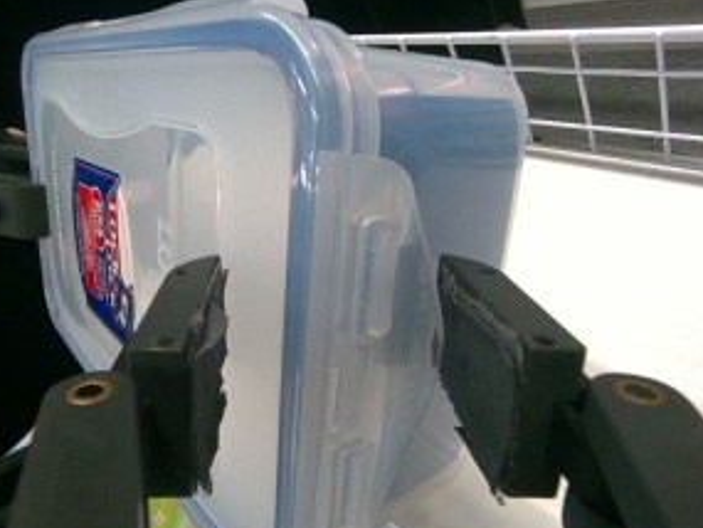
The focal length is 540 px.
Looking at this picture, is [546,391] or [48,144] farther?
[48,144]

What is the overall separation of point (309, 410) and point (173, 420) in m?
0.028

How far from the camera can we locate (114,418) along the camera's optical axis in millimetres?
57

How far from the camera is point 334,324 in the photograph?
89 mm

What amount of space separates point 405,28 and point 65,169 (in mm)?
1417

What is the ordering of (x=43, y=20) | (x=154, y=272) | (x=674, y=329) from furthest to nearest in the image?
(x=43, y=20) > (x=674, y=329) > (x=154, y=272)

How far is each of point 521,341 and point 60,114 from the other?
20.9cm

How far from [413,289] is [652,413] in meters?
0.042

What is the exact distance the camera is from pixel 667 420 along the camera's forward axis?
66 mm

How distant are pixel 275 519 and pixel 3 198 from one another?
18.2 centimetres

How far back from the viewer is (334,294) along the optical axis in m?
0.088

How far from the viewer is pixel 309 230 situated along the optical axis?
8.3 cm

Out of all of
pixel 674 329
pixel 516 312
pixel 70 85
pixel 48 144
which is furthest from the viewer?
pixel 674 329

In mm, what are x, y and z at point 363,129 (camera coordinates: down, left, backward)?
(-21, -2, -84)

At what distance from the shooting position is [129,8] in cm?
107.1

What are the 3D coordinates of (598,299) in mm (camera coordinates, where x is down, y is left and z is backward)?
(25, -171, -399)

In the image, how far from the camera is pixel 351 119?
0.082 meters

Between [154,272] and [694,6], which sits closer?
[154,272]

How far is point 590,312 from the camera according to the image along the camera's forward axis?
15.52 inches

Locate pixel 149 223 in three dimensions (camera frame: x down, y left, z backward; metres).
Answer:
(-0.013, 0.063, -0.160)

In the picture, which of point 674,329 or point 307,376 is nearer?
point 307,376

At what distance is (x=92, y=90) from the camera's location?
0.177 meters

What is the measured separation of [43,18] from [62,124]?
0.974m
